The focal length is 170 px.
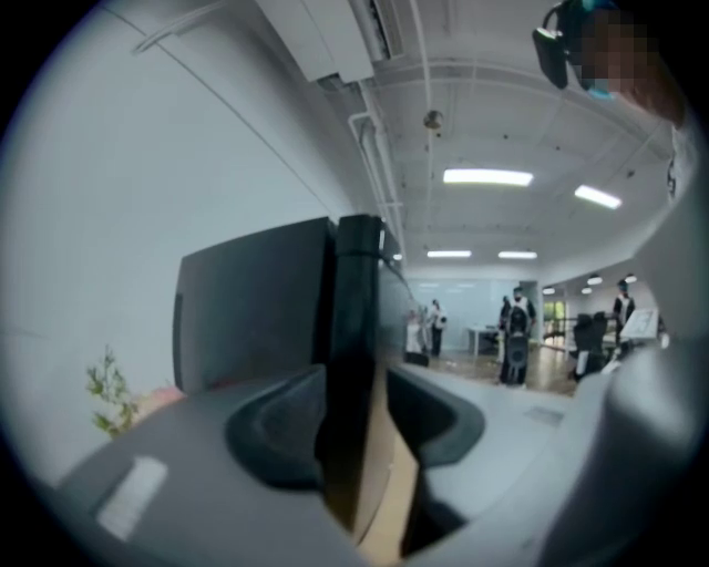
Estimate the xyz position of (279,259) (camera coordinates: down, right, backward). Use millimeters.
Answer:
(-19, -60, -126)

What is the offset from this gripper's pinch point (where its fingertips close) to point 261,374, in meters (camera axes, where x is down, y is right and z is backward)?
(0.025, -0.087, -0.012)

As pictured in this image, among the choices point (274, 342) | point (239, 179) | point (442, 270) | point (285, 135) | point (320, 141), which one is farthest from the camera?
point (442, 270)

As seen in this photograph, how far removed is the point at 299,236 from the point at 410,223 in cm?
521.5

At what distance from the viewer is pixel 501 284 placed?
4327 millimetres

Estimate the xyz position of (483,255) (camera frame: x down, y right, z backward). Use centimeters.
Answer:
(-94.2, 426.7, -469.4)

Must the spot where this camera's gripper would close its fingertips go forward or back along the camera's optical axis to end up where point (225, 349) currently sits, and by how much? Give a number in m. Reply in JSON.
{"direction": "forward", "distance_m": 0.027}

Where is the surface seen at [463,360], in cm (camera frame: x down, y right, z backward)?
(194.5, 274.4, -355.6)

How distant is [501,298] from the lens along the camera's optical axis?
4.252 m

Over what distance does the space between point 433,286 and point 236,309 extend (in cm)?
574.8

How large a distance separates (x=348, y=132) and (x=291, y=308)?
9.688 feet

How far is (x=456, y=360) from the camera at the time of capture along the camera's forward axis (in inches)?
141.66

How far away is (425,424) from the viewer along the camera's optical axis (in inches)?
2.21

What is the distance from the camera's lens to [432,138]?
1.861 metres

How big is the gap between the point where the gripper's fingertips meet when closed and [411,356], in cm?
171.2

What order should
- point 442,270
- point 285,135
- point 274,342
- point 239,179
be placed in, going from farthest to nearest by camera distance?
point 442,270, point 285,135, point 239,179, point 274,342

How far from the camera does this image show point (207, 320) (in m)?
0.158

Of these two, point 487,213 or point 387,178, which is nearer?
point 387,178

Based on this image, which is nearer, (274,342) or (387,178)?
(274,342)

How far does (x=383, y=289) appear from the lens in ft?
0.367

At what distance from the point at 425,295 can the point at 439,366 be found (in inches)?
98.45

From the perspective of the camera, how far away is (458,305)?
4.728 metres

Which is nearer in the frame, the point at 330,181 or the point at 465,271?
the point at 330,181

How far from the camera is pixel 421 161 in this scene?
8.201 feet

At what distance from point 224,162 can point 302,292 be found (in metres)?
0.999

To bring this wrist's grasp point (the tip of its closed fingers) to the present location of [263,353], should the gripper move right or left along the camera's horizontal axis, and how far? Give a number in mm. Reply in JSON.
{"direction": "left", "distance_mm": 81}

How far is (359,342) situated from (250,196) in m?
1.048
